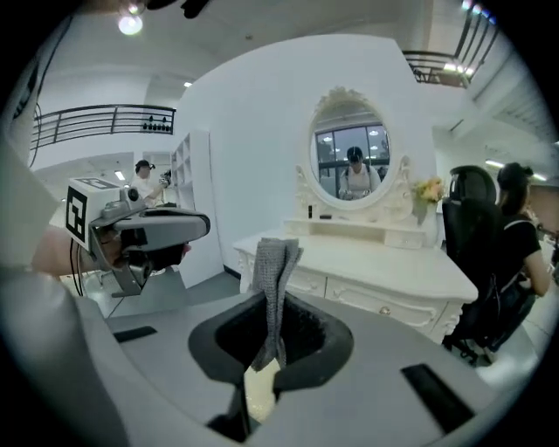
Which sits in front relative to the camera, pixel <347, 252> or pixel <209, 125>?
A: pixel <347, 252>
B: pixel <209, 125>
A
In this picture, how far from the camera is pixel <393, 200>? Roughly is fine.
2 ft
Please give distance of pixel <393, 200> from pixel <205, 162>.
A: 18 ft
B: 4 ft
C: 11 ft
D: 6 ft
D
